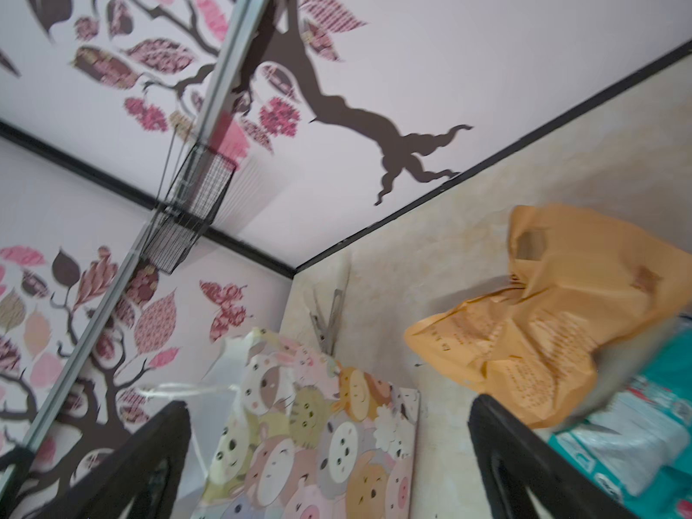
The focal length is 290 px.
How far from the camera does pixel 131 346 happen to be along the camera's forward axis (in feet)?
2.329

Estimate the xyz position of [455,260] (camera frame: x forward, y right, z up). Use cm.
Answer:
(46.9, 17.0, 0.0)

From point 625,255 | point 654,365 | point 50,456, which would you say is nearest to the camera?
point 654,365

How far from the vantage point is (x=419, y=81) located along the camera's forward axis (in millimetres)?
450

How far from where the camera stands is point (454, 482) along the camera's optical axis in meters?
0.346

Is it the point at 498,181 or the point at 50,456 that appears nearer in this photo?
the point at 498,181

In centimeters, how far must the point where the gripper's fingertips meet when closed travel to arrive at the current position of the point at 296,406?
22.0

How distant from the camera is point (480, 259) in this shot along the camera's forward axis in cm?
43.3

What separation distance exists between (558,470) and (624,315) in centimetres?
26.5

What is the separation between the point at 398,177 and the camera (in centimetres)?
61.4

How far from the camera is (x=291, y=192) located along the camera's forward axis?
71.1 cm

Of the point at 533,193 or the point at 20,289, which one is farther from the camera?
the point at 20,289

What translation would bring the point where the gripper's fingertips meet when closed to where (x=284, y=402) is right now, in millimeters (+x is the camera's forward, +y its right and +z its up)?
(190, -54, -84)

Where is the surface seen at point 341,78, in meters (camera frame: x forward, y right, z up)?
(0.466, -0.009, 0.279)

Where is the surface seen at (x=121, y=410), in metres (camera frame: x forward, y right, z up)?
(0.670, -0.532, -0.334)

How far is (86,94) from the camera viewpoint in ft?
1.790

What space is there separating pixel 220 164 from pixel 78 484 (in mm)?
669

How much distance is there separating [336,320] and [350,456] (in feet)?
1.126

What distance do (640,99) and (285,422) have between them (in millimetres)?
514

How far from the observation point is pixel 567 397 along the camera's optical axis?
27.2 centimetres

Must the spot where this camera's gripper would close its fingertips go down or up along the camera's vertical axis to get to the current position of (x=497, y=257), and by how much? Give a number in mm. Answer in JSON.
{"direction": "up", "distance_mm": 50}

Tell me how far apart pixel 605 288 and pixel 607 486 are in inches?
5.53

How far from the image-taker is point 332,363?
34.5cm

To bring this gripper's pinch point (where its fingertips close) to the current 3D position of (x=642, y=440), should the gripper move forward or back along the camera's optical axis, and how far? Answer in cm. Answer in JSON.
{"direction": "forward", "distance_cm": 12.7}

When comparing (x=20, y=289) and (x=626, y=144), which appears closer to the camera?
(x=626, y=144)

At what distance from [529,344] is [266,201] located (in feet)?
2.117

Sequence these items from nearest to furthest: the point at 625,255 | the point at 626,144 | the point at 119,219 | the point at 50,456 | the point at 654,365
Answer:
the point at 654,365 → the point at 625,255 → the point at 626,144 → the point at 50,456 → the point at 119,219
